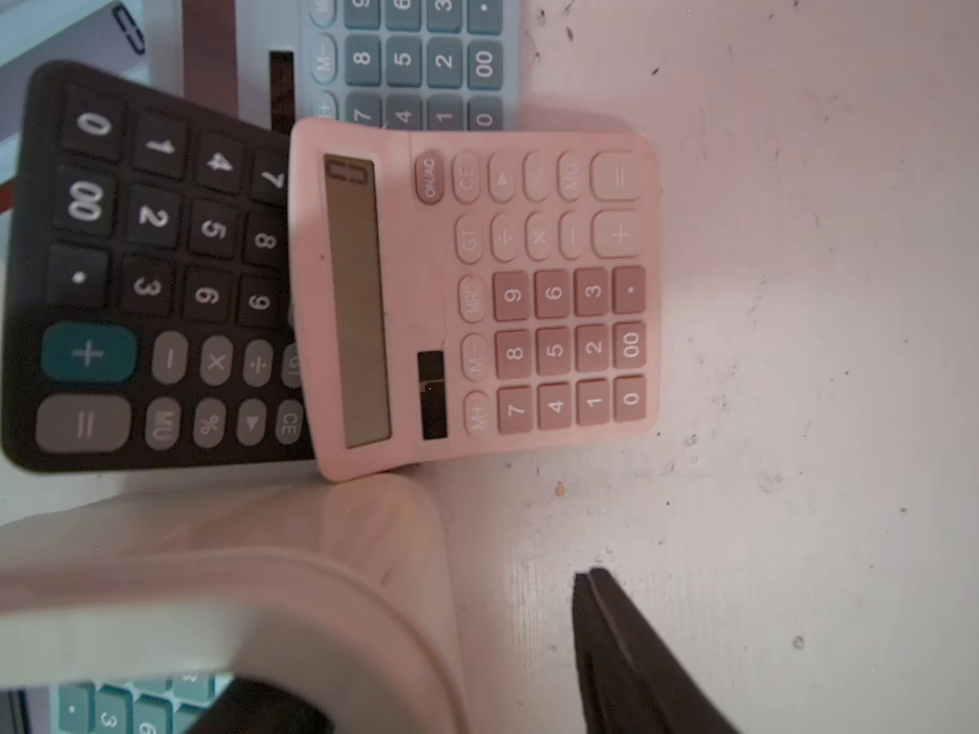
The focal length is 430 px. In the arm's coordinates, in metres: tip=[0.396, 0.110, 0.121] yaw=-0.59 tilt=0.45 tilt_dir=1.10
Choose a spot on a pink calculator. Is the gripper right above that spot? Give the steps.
Pink calculator: pixel (474, 291)
Where the gripper would land: (485, 461)
Error right in the image ~ -0.004 m
Error up in the image ~ 0.071 m
Image right, in the arm's axes = (cos(yaw), sin(yaw)) = (cos(-0.59), sin(-0.59)) = (0.831, -0.556)
Image up, in the arm's axes = (-sin(yaw), cos(yaw)) = (0.556, 0.831)
Move = error right * image right + error up * image up = -0.004 * (0.831, -0.556) + 0.071 * (0.556, 0.831) = (0.036, 0.061) m
New position = tip + move = (0.396, 0.110) + (0.036, 0.061) = (0.432, 0.171) m
Distance to move = sqrt(0.036**2 + 0.061**2) = 0.071 m
Lined up (within 0.02 m)? 0.071 >= 0.02, so no
